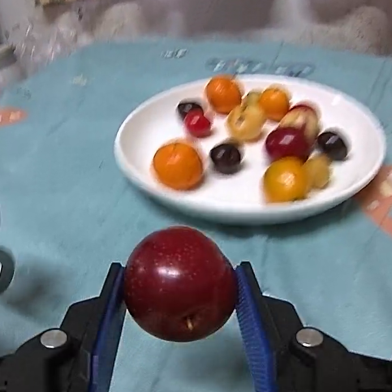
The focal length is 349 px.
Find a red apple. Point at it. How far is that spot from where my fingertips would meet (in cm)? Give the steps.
Where the fingertips would meet: at (186, 281), depth: about 12.9 cm
Red apple: at (180, 283), depth: about 10.3 cm
Ahead = object depth - fingertip depth = 10.3 - 12.9 = -2.6 cm
Right of the fingertips: about -0.2 cm
Down from the fingertips: about -0.6 cm
Straight-line distance = sqrt(ahead^2 + right^2 + down^2) = sqrt((-2.6)^2 + (-0.2)^2 + (-0.6)^2) = 2.7 cm
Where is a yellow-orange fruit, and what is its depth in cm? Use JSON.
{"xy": [284, 179], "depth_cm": 24.3}
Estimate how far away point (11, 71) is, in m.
0.976
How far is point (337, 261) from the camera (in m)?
0.220
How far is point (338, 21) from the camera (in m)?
0.910
